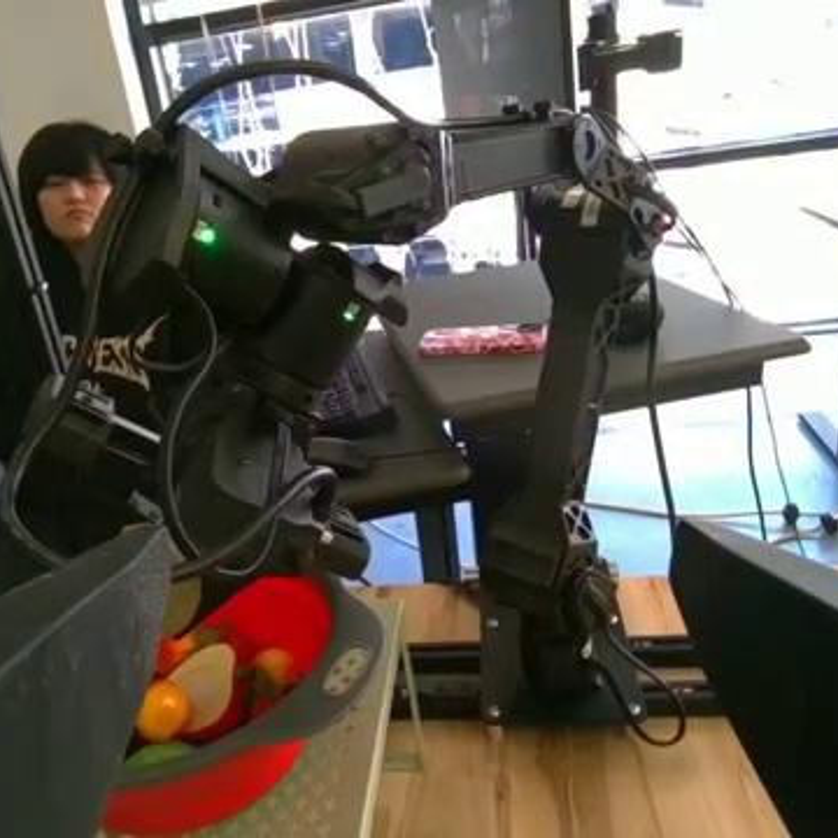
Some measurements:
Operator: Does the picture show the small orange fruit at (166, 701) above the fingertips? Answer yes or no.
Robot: No.
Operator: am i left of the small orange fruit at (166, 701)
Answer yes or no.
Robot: No.
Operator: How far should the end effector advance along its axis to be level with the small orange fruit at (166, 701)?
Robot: 0.23 m.
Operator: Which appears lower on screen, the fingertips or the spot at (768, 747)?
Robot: The spot at (768, 747).
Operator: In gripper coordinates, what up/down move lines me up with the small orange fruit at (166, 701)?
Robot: Down by 0.23 m.
